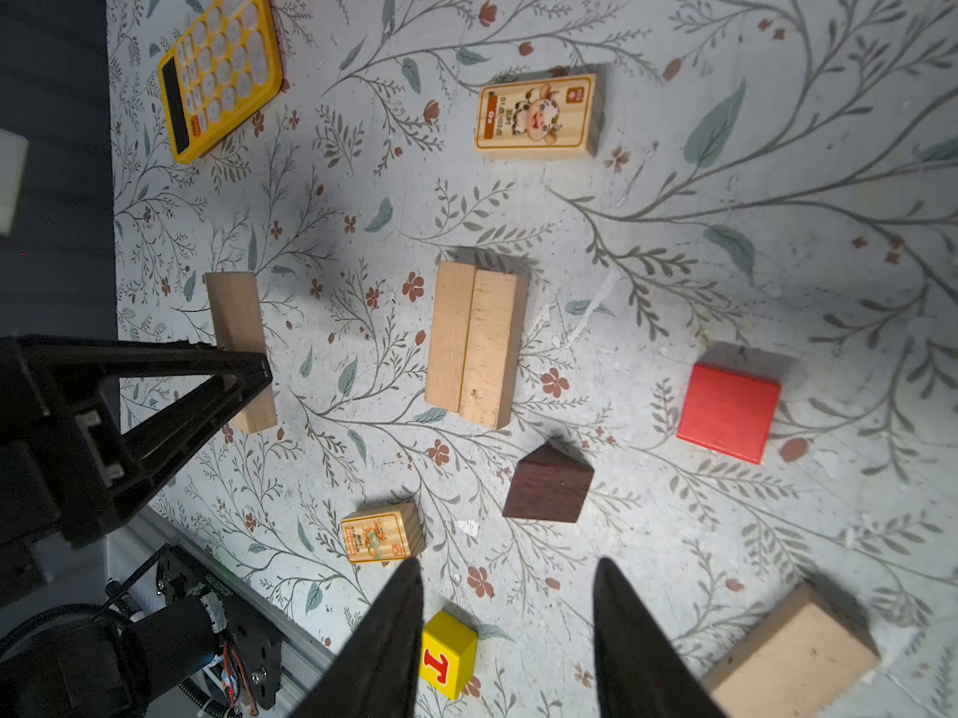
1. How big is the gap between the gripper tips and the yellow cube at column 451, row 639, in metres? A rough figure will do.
0.18 m.
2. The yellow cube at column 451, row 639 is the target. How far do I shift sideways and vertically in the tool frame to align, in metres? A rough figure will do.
Left 0.03 m, down 0.16 m.
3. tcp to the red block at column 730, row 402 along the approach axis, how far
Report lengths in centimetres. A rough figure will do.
7 cm.
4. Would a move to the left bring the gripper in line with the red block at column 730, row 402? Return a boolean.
False
